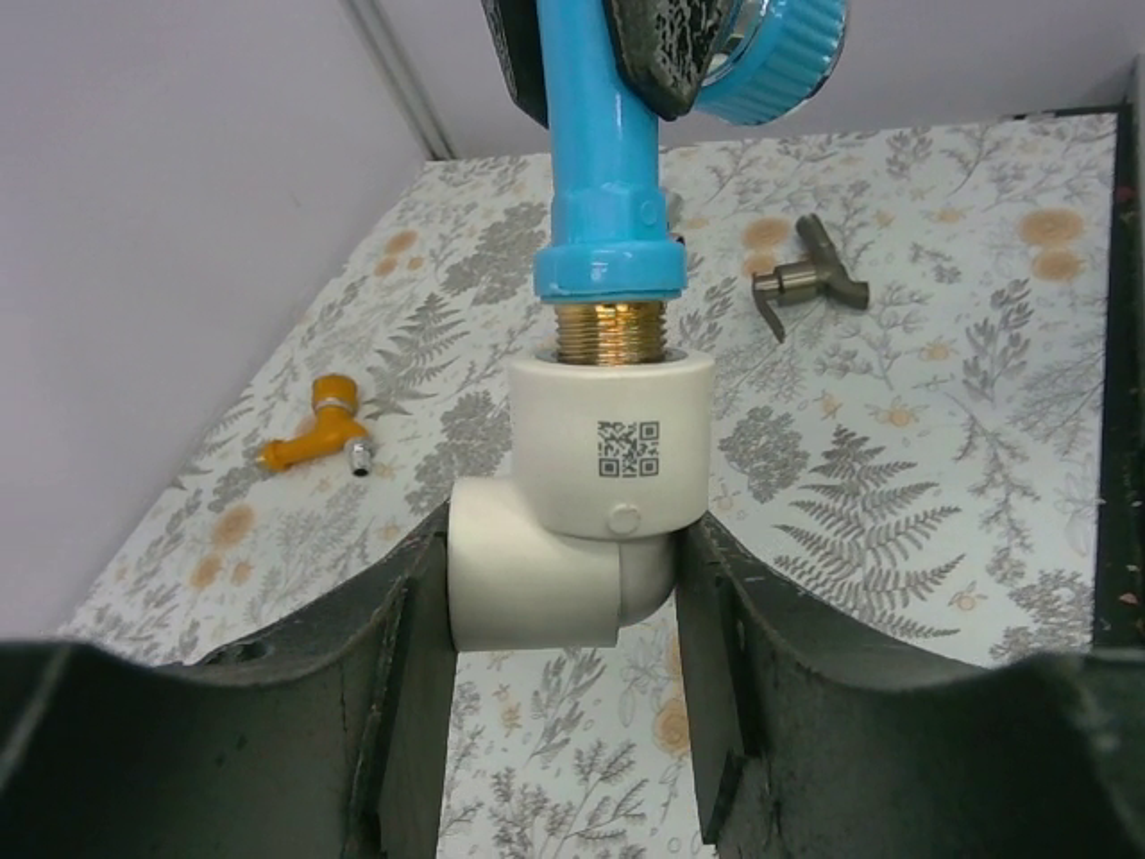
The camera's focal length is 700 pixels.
Would the QR code slide through a gap that the white elbow fitting only barely fits through? yes
Is the statement that the QR code outsizes the white elbow fitting in real life untrue? yes
